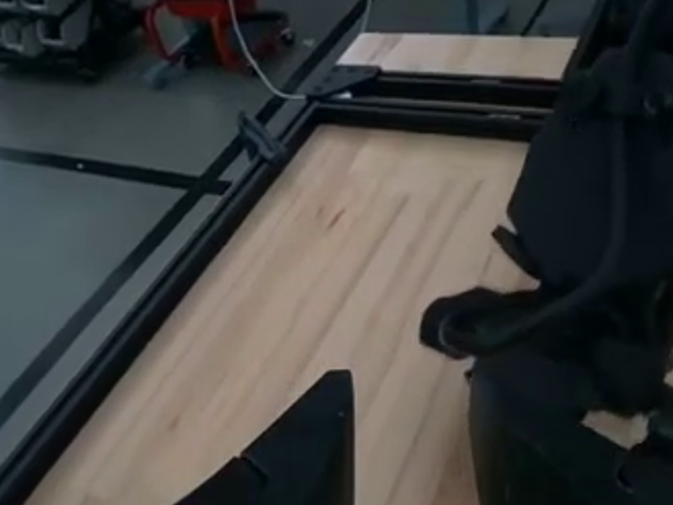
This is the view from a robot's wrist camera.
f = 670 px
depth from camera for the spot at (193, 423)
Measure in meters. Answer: Approximately 0.45 m.
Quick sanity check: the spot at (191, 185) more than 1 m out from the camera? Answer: Yes.
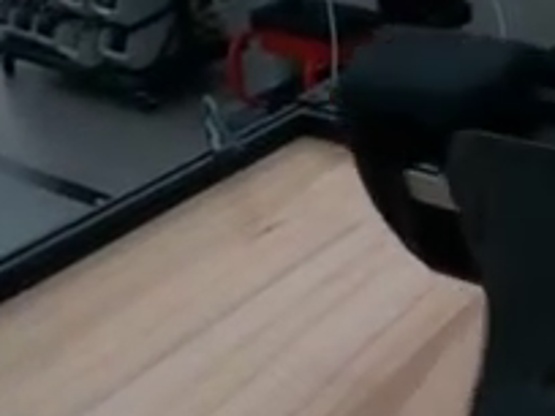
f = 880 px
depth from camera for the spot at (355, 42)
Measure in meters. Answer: Approximately 2.80 m.
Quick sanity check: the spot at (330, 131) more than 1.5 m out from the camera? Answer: No.
